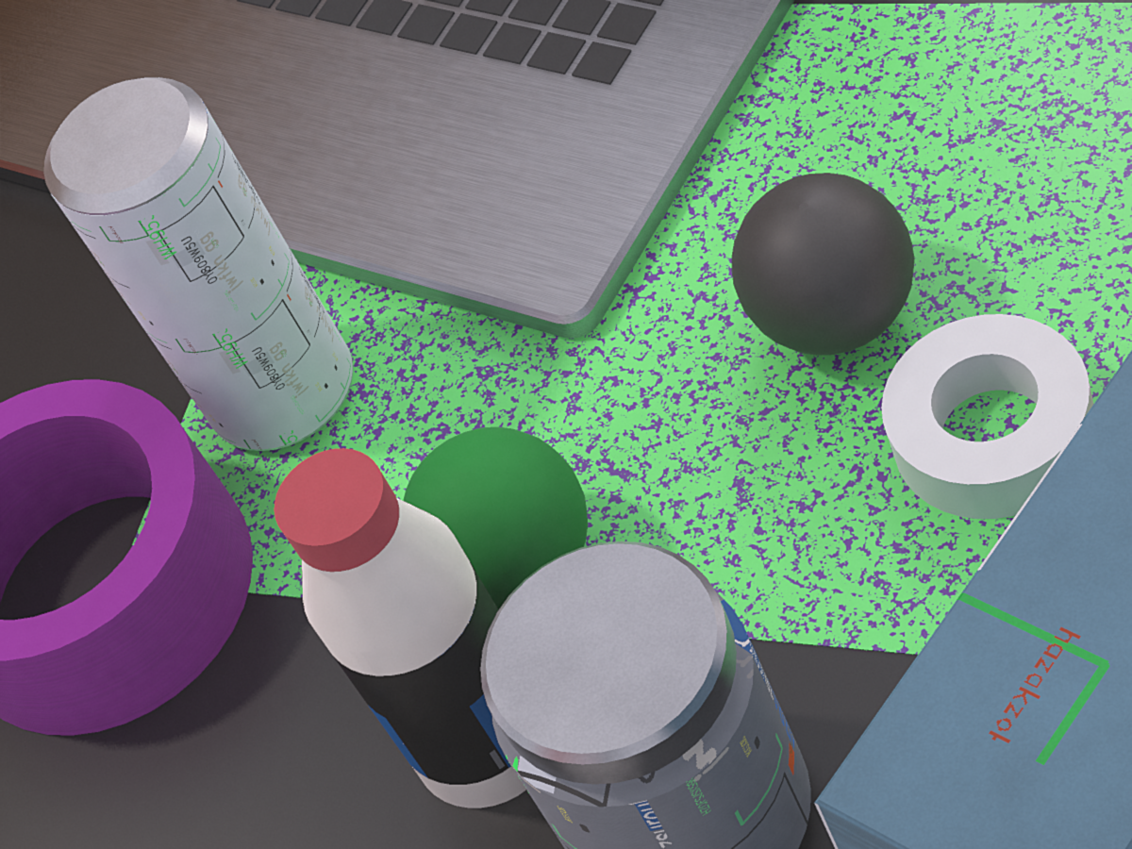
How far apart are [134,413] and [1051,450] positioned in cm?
28.8

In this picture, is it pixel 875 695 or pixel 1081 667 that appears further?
pixel 875 695

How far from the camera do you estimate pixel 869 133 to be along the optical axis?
860 millimetres

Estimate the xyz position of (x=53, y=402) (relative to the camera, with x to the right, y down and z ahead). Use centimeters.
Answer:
(-16.6, -0.7, 83.0)

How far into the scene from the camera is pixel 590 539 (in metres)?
0.80

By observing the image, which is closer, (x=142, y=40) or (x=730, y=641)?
(x=730, y=641)

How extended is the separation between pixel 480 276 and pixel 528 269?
17 millimetres

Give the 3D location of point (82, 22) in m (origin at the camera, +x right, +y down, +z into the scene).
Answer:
(-0.187, -0.156, 0.991)

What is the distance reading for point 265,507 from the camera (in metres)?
0.84

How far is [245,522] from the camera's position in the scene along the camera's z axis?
2.758 ft

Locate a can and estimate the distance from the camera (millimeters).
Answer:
[199,261], 776 millimeters

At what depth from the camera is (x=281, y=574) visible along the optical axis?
2.704 ft

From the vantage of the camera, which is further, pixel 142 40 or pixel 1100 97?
pixel 142 40

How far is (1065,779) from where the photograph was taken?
0.48 m

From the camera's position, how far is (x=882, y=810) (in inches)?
19.14

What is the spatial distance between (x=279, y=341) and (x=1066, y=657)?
37.9 cm

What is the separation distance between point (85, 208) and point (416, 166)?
0.552 feet

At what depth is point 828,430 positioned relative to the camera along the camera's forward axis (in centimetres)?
79.6
